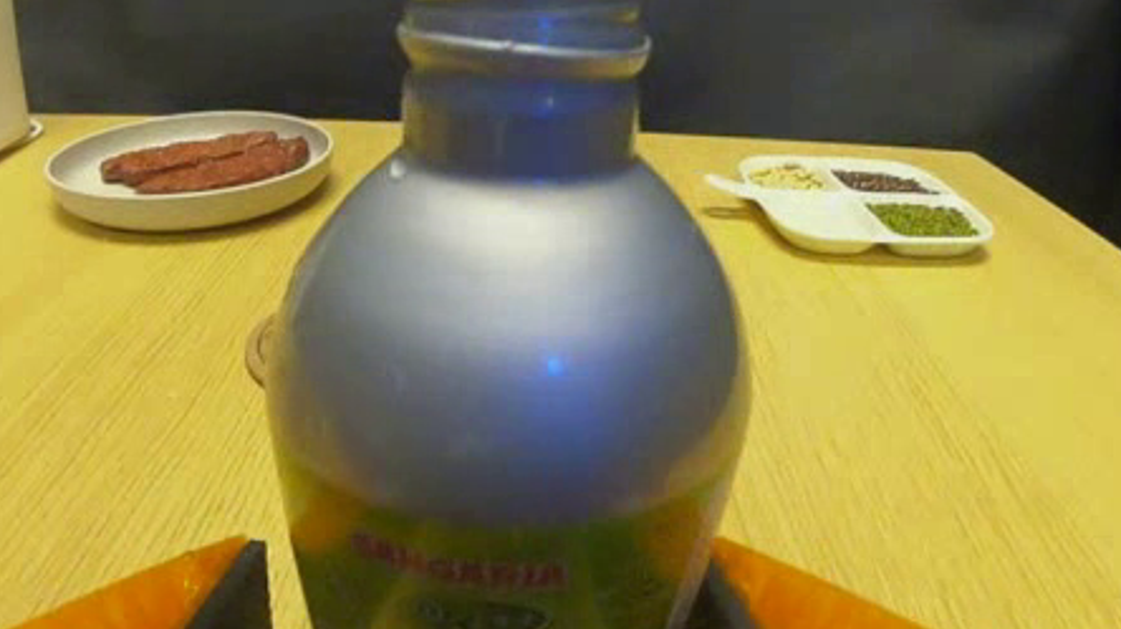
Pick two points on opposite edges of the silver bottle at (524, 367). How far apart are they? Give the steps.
Real span ≈ 5.7 cm
Edges: (272, 422), (741, 320)
Span in the image = √((741 - 272)² + (422 - 320)²) = 480 px
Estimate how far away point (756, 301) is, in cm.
38.4
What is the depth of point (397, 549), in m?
0.09
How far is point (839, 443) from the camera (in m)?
0.27
